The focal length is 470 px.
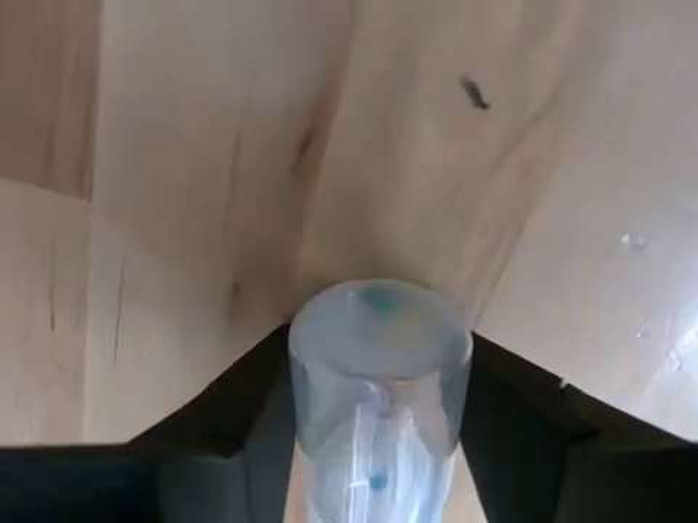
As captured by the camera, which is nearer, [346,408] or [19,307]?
[346,408]

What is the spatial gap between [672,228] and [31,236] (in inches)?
5.28

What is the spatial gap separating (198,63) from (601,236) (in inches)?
3.37

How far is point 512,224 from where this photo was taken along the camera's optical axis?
9.7 centimetres

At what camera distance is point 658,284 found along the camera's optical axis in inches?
4.03

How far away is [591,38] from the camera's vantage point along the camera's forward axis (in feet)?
0.266

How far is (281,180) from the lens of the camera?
0.304 ft

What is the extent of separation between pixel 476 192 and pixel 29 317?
104 mm

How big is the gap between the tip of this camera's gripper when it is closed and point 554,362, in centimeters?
4.2

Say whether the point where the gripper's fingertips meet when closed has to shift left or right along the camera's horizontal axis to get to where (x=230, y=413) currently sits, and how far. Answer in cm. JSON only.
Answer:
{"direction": "left", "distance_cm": 2.3}

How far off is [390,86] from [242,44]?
2.7cm

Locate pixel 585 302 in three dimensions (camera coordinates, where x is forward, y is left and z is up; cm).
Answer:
(10.5, -5.2, -0.9)

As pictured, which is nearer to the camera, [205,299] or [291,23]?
[291,23]

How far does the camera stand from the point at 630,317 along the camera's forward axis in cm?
10.6

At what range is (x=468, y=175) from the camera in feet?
0.302

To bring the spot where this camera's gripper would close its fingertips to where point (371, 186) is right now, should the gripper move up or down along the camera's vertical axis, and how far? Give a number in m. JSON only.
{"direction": "up", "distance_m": 0.033}

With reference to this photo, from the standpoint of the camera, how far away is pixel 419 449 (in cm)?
9.0

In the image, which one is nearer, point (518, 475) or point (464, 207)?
point (518, 475)

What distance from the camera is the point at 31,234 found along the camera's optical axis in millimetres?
98

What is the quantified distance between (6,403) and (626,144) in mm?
157

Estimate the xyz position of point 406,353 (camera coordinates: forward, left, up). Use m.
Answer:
(0.087, -0.010, -0.017)

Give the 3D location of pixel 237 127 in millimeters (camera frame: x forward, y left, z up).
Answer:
(88, 21, 25)

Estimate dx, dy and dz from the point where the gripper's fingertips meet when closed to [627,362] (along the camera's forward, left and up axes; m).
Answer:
(0.003, -0.058, -0.005)

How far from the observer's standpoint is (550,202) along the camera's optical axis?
0.311ft

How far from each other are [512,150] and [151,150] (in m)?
0.069

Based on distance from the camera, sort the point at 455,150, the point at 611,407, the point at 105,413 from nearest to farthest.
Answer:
the point at 611,407 → the point at 455,150 → the point at 105,413

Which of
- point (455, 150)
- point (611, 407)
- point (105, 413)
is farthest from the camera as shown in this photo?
point (105, 413)
